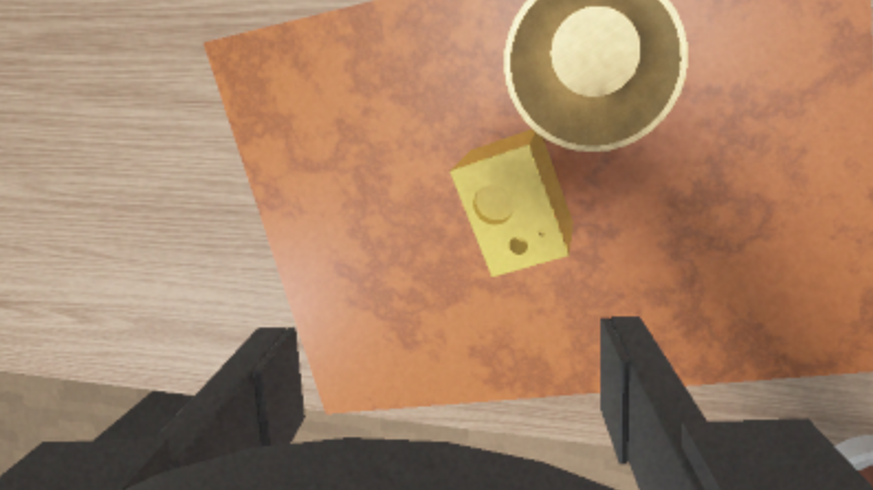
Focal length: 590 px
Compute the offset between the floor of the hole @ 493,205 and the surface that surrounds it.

1.0 centimeters

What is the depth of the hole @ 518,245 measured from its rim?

2.4 centimeters

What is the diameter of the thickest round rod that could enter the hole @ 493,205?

2.7 centimeters

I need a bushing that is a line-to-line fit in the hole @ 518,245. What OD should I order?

1.2 centimeters

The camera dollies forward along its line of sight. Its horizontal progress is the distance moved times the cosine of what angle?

63°

